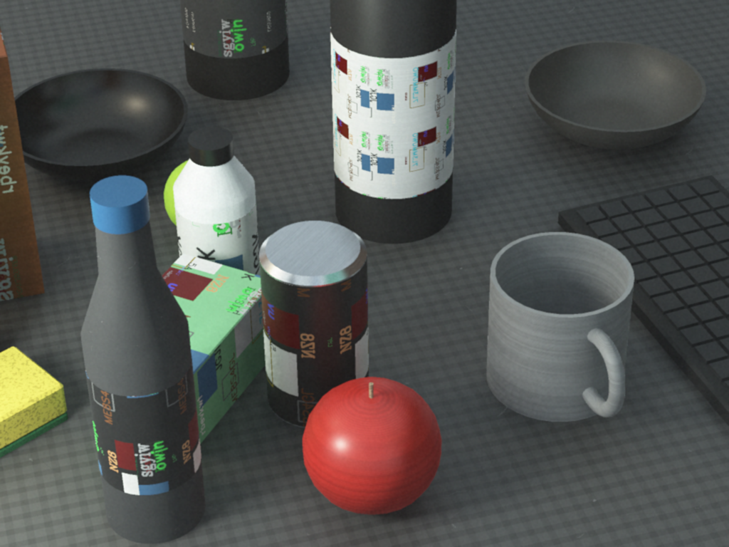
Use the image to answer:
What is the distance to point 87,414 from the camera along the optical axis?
1.097 m

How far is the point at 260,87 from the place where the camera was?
141.1 cm

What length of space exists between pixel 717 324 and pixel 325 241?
0.932ft

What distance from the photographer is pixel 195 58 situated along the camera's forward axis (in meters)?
1.403

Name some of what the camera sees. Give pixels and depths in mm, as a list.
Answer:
- mug [559, 347]: 1050 mm
- bottle [140, 377]: 927 mm

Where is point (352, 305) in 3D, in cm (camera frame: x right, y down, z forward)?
(-0.7, 2.0, 103.1)

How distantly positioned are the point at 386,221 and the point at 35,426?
0.307 m

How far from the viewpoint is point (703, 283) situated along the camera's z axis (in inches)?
46.30

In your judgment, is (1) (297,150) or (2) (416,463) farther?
(1) (297,150)

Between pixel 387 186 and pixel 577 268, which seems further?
pixel 387 186

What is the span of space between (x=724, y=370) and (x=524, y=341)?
14.1cm

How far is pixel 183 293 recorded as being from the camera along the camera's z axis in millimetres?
1102

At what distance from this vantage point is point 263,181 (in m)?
1.314

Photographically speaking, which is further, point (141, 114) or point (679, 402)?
point (141, 114)

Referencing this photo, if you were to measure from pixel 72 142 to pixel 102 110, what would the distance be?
4.3cm

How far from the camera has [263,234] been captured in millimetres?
1256

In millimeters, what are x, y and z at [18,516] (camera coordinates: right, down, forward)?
(-209, 146, 1024)

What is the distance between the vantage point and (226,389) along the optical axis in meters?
1.086
